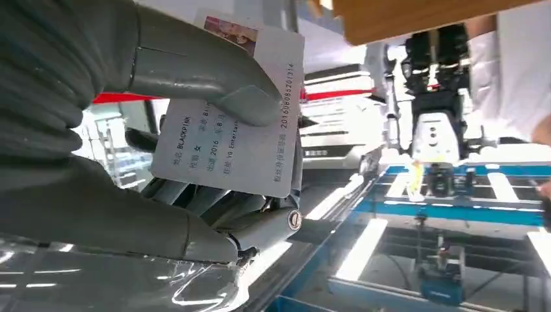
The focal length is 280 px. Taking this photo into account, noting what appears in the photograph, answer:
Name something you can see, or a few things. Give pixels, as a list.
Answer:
- card (233, 124)

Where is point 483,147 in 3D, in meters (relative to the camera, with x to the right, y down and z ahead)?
(1.352, -0.066, 1.816)

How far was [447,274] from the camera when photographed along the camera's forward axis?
2004 millimetres

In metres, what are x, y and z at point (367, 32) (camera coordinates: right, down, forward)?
(0.073, -0.100, 0.222)

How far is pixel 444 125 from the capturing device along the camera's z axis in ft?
5.866

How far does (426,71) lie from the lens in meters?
1.904

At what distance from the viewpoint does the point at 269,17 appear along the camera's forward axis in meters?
1.406

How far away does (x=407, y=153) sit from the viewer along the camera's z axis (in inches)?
80.19

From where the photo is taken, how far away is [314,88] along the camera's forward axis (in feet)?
24.351

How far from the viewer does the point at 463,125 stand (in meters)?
1.838

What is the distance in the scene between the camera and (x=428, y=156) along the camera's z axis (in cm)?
188.9

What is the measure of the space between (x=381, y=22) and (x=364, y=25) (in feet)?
0.042
